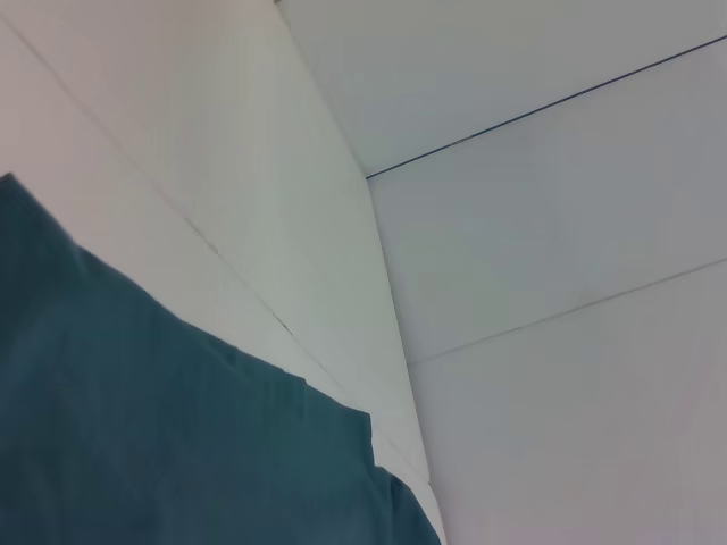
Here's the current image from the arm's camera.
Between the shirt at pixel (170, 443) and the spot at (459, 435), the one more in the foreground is the shirt at pixel (170, 443).
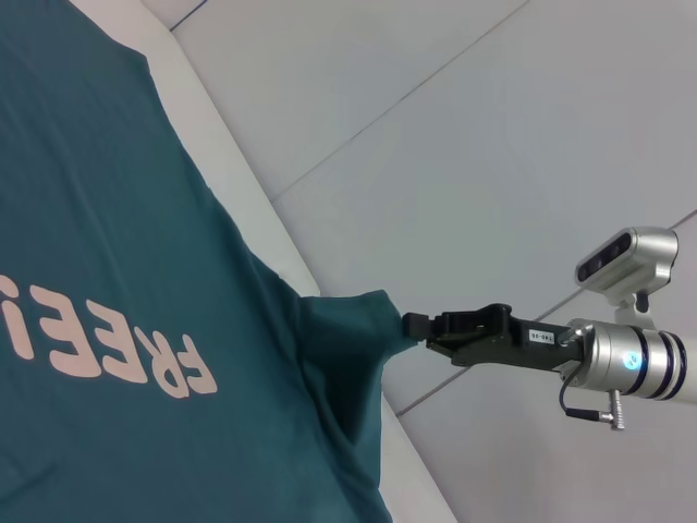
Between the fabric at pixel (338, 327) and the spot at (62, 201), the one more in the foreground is the spot at (62, 201).
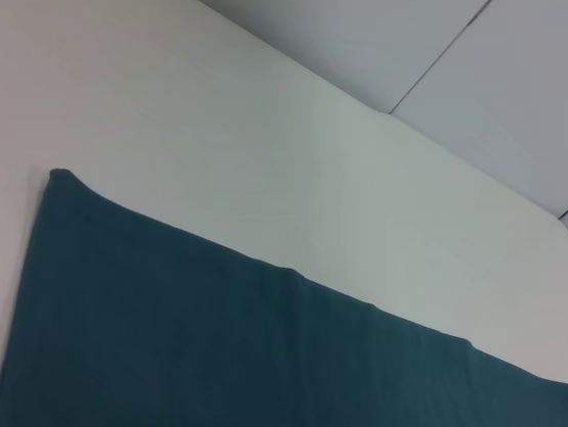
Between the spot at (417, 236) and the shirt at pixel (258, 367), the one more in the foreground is the shirt at pixel (258, 367).
